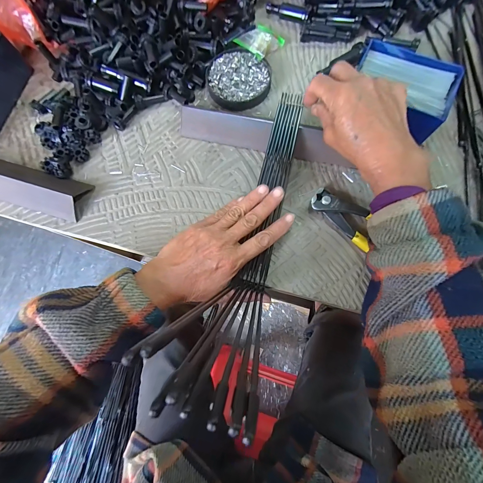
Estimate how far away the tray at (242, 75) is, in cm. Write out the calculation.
Edge pixels: (205, 79), (271, 79)
True span ≈ 8.6 cm
Span in pixels = 271 - 205 = 66 px
Focal length ≈ 260 px
Distance from the camera = focal length × true span / span in pixels = 260 × 8.6 / 66 = 33.9 cm
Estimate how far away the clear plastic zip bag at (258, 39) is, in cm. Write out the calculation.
Edge pixels: (232, 40), (284, 42)
True span ≈ 7.1 cm
Span in pixels = √((284 - 232)² + (42 - 40)²) = 52 px
Distance from the camera = focal length × true span / span in pixels = 260 × 7.1 / 52 = 35.5 cm
